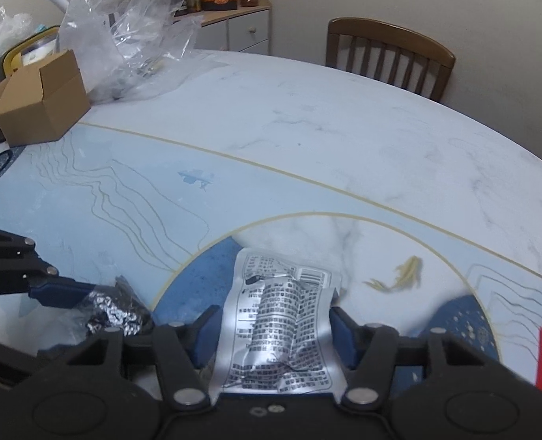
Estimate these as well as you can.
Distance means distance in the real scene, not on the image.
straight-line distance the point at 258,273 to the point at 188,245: 0.068 m
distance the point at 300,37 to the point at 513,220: 1.051 m
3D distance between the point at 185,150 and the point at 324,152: 0.140 m
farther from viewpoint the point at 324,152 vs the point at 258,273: the point at 324,152
